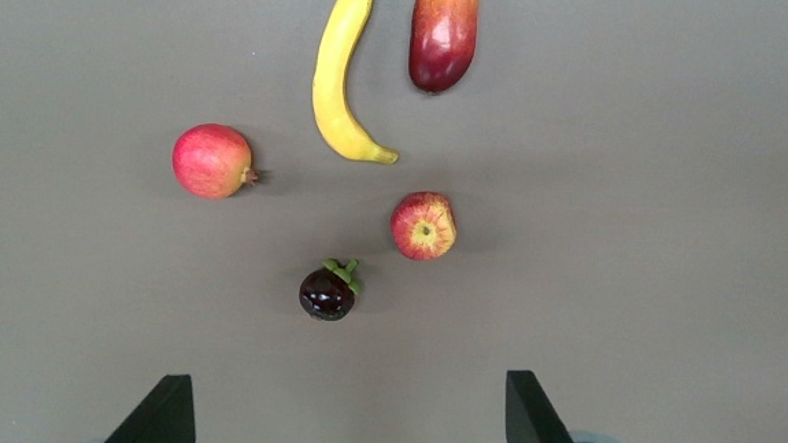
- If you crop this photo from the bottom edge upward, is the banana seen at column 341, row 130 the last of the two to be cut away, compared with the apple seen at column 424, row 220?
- Yes.
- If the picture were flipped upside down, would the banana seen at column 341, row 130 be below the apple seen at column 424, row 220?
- Yes.
